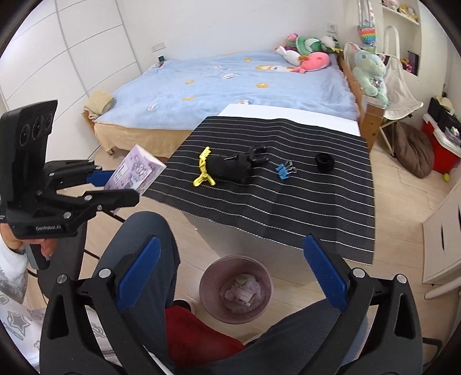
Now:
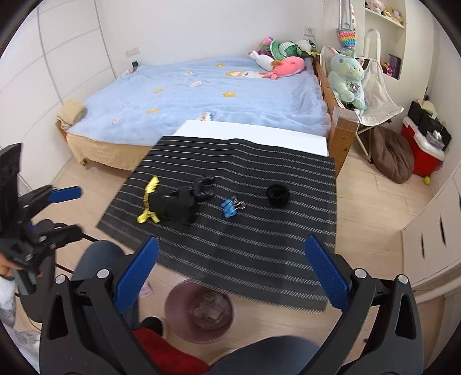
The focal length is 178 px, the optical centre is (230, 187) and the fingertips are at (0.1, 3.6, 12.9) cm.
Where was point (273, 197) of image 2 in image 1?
[321, 162]
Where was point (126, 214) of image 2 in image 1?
[178, 181]
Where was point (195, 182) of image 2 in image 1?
[249, 150]
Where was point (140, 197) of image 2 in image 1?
[192, 165]
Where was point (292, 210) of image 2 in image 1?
[337, 175]
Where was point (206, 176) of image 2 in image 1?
[258, 146]
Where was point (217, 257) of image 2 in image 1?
[275, 213]
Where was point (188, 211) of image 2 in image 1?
[247, 173]
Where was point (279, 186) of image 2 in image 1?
[325, 155]
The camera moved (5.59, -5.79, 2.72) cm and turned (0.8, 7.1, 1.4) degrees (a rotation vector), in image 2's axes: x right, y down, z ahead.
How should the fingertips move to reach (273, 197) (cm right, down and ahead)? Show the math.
Same point in image 1: (321, 162)
Lens distortion: too large to triangulate
Depth: about 26.9 cm
Right of the camera = (x - centre x) * depth / focal length = (273 - 230) * 26.9 / 178 = 6.5 cm
Down from the camera = (y - centre y) * depth / focal length = (197 - 187) * 26.9 / 178 = 1.5 cm
From the fingertips = (right, down, depth) - fingertips = (6.5, 1.5, 26.9) - (0.1, 3.6, 12.9) = (6.4, -2.1, 14.0) cm
Between the fingers? no
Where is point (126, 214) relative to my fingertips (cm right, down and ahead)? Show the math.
Same point in image 1: (178, 181)
Lens distortion: too large to triangulate
Depth: about 30.0 cm
Right of the camera: about -20.2 cm
Down from the camera: about 5.4 cm
From the fingertips = (right, down, depth) - fingertips = (-20.2, 5.4, 30.0) - (0.1, 3.6, 12.9) = (-20.3, 1.8, 17.1) cm
Between the fingers? no
